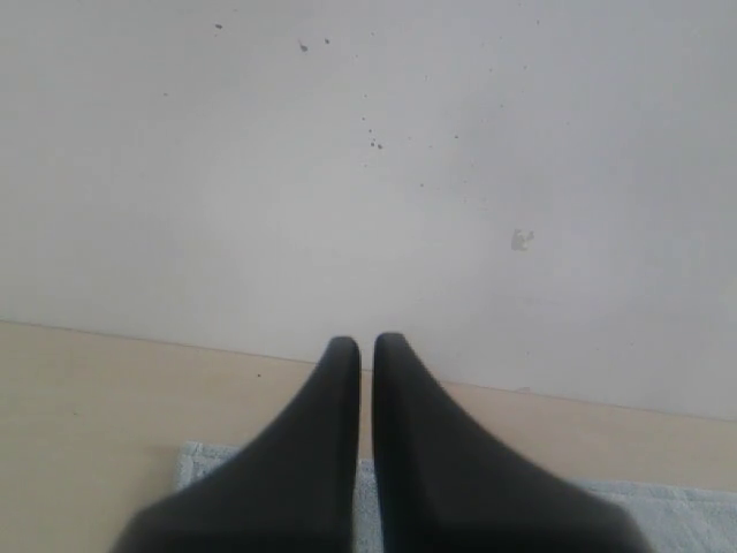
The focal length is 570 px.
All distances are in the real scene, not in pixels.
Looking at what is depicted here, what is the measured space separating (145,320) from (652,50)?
0.713m

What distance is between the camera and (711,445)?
803 mm

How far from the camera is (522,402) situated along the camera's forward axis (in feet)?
2.670

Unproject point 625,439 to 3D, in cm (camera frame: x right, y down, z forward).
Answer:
(35.4, 25.7, 77.9)

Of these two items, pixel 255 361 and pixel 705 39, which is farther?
pixel 255 361

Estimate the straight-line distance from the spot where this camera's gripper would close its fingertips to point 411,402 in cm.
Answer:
3.4

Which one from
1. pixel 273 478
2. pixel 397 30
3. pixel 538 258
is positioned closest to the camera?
pixel 273 478

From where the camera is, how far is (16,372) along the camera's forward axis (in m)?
0.663

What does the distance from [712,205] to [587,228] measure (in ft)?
0.513

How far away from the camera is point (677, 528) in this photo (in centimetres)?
63.6

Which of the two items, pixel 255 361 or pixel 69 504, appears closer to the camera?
pixel 69 504

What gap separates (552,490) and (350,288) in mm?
700

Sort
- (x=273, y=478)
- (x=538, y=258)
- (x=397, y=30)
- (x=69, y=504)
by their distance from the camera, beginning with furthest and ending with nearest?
(x=538, y=258)
(x=397, y=30)
(x=69, y=504)
(x=273, y=478)

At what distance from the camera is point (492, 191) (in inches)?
28.22

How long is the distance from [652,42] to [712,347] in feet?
1.444

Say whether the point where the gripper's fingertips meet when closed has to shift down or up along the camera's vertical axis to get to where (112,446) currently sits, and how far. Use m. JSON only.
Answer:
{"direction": "down", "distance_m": 0.169}

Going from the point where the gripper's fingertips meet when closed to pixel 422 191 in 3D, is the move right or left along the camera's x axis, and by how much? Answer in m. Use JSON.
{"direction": "right", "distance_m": 0.069}

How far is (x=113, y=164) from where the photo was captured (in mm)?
683

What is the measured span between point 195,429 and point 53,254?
11.67 inches

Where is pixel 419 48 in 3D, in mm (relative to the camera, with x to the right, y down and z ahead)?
(61, -230, 648)

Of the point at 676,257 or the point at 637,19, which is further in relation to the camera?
the point at 676,257

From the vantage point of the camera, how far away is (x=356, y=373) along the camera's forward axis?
0.096 metres

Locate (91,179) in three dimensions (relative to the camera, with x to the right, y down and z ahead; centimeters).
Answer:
(-33.1, -8.6, 68.8)

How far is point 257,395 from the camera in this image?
0.710 m

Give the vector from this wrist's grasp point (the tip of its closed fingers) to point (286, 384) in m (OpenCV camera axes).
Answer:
(-0.107, 0.143, 0.625)

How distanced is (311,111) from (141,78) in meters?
0.194

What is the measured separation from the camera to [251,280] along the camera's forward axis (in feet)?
2.459
